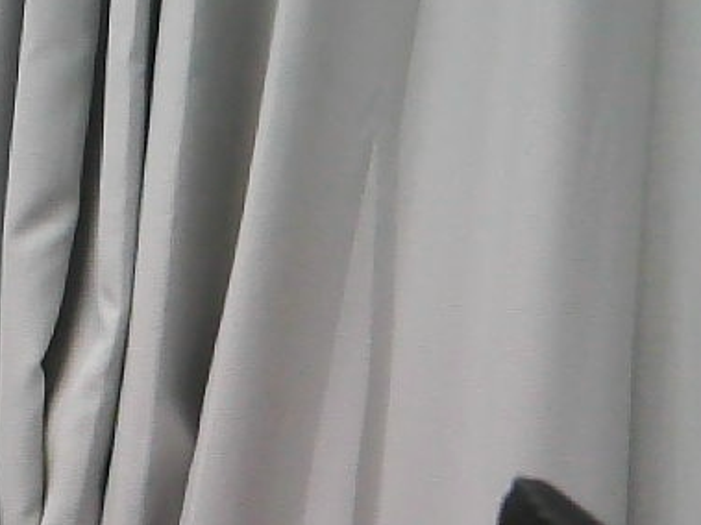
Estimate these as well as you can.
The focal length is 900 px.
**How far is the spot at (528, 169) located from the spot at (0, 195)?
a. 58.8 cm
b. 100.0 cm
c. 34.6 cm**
c

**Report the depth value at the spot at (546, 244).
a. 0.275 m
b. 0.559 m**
b

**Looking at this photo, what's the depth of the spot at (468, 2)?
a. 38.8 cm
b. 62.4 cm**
b

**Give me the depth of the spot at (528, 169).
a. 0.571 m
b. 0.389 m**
a

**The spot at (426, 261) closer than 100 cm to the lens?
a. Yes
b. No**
a

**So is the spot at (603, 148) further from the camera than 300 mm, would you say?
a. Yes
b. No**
a

